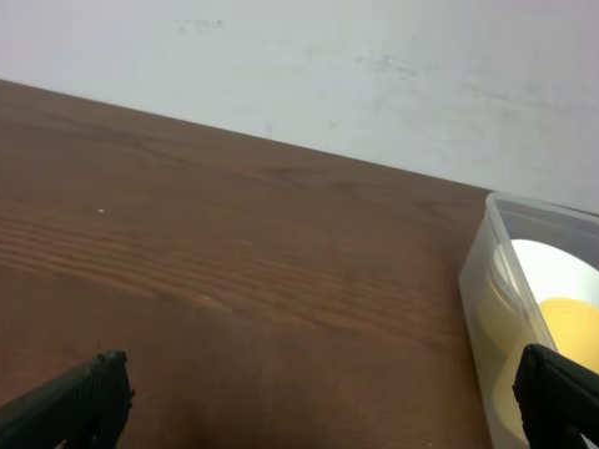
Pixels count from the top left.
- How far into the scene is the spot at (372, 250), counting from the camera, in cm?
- about 42.8 centimetres
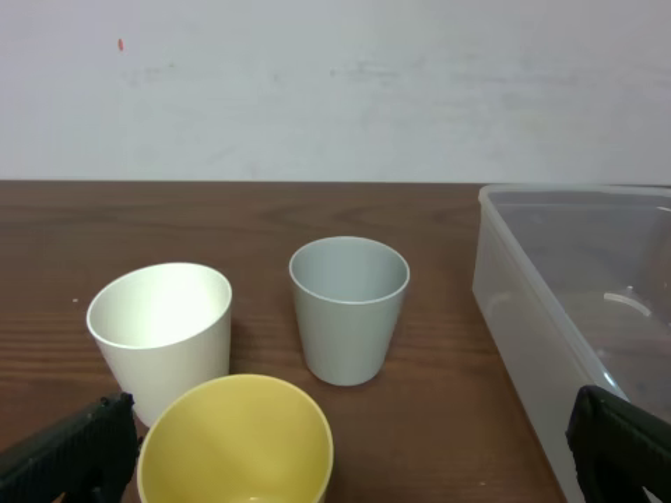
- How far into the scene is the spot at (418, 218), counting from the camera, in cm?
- about 52.9 centimetres
